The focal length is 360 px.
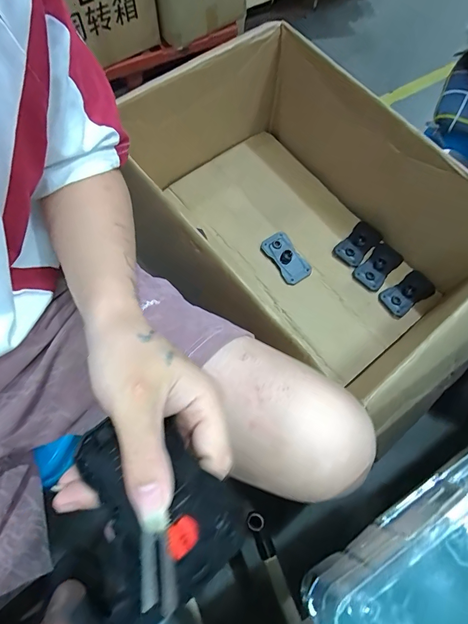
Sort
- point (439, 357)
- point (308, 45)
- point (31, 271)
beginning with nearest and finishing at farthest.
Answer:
point (31, 271)
point (439, 357)
point (308, 45)

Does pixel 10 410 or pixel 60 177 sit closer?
pixel 60 177

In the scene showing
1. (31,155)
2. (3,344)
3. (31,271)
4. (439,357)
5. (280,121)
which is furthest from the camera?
(280,121)

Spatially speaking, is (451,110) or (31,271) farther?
(451,110)

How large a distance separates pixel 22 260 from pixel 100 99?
167mm

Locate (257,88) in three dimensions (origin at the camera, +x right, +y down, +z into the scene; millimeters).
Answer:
(51, -489, 796)

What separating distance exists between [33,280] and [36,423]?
0.532ft

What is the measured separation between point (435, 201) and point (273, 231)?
29.9 cm

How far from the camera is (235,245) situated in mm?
768

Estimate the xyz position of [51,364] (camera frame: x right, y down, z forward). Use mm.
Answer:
(-185, 54, 370)

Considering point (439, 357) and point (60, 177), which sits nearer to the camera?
point (60, 177)

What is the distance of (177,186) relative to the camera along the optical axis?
0.83m

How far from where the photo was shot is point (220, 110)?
2.826ft

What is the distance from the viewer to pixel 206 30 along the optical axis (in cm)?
129.6

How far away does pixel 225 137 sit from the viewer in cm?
90.7

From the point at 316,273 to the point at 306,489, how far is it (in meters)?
0.54

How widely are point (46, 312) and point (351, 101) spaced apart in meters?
0.63

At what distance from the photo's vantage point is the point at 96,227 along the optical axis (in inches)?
11.32

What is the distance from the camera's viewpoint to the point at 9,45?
0.681ft

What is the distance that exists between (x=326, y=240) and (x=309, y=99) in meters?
0.28

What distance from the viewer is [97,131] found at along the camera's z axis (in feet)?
1.02

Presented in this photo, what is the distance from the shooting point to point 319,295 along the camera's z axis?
28.70 inches

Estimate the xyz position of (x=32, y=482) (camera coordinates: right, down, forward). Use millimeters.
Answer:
(-263, 223, 476)
